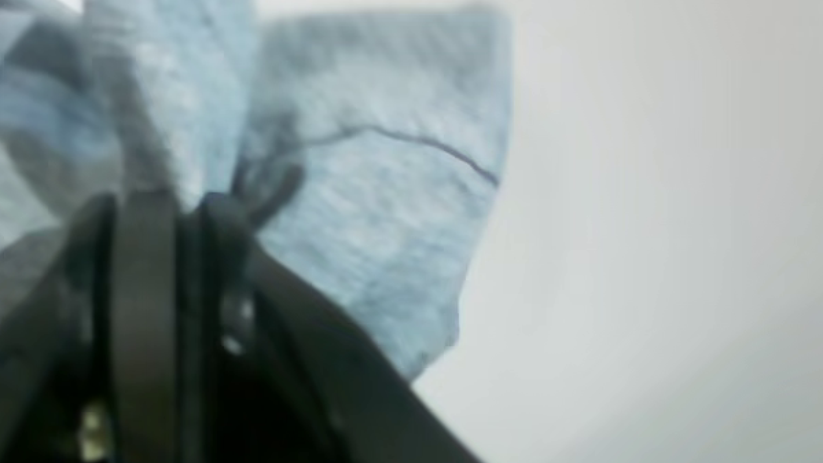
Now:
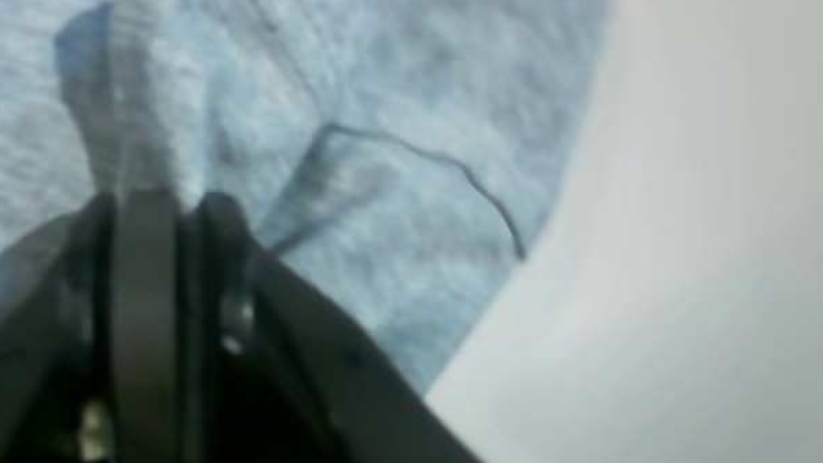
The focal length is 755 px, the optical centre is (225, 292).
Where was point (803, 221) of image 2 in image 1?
[700, 372]
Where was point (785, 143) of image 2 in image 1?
[679, 303]
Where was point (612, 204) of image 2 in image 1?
[513, 372]
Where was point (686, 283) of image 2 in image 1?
[589, 438]
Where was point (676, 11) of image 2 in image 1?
[567, 196]
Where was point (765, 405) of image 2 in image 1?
out of view
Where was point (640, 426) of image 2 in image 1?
out of view
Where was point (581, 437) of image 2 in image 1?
out of view
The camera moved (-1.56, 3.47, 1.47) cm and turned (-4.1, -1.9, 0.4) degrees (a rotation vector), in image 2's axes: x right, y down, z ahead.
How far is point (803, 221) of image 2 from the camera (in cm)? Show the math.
Match in image 1: (700, 372)
Lens distortion: small
Corrected for the turn = (700, 372) rotated by (4.1, 1.9, -0.4) degrees = (734, 315)
Parallax in y = 315 - 221 = 94 px
Pixels from centre = 315 - 292 = 23 px
Depth = (focal length · move down - pixels from centre · move ahead) / parallax = (755 · 3.47 - 23 · 1.47) / 94 = (2619.85 - 33.81) / 94 = 2586.04 / 94 = 27.5 cm
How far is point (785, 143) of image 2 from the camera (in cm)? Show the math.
Match in image 1: (679, 303)
Lens distortion: small
Corrected for the turn = (679, 303) rotated by (4.1, 1.9, -0.4) degrees = (714, 245)
Parallax in y = 245 - 143 = 102 px
Pixels from centre = 245 - 292 = -47 px
Depth = (focal length · move down - pixels from centre · move ahead) / parallax = (755 · 3.47 - (-47) · 1.47) / 102 = (2619.85 - (-69.09)) / 102 = 2688.94 / 102 = 26.4 cm
